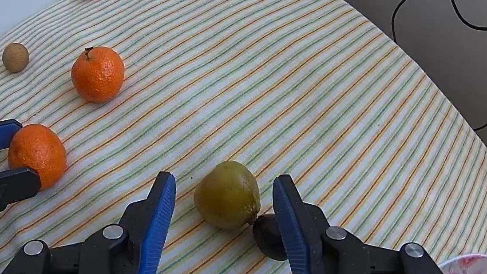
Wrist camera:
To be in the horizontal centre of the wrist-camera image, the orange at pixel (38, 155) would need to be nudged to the right.
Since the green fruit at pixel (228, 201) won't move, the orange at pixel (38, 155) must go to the right in the image to meet it.
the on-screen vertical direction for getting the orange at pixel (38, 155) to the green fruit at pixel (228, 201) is down
